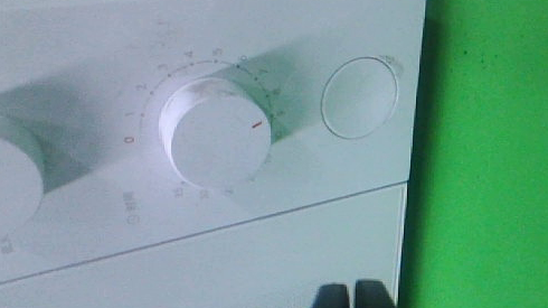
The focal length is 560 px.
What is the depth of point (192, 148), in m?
0.19
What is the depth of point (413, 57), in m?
0.23
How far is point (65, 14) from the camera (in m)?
0.17
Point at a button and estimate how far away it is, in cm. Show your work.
Pixel: (360, 98)
Edges: (329, 128), (389, 67)
Size in pixels = √((389 − 329)² + (128 − 67)²) = 86 px
True size ≈ 3.4 cm
Depth = focal length × true size ÷ size in pixels = 560 × 3.4 ÷ 86 = 22.1 cm
